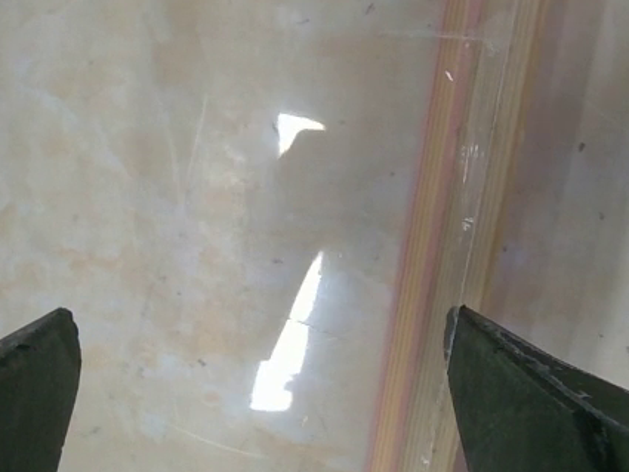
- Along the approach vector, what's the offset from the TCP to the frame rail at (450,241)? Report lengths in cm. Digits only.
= 3.0
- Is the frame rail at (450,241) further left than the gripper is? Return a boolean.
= false
